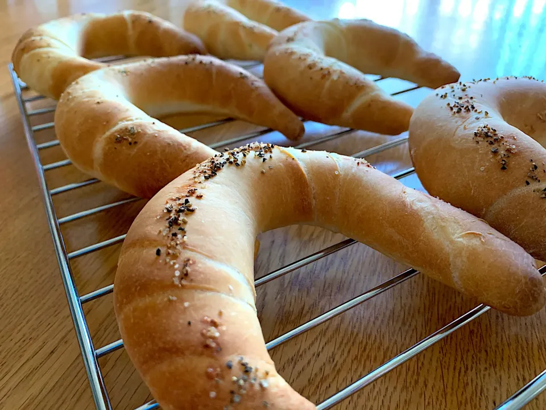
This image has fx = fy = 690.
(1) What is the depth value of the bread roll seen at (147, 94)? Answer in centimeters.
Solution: 42.5 centimeters.
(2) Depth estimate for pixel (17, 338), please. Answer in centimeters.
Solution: 32.8 centimeters.
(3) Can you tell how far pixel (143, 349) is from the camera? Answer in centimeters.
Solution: 27.8 centimeters.
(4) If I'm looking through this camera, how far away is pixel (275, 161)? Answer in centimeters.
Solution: 34.3 centimeters.
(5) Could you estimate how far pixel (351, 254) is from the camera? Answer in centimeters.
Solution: 36.7 centimeters.
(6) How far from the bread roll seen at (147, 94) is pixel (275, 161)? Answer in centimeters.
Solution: 12.3 centimeters.
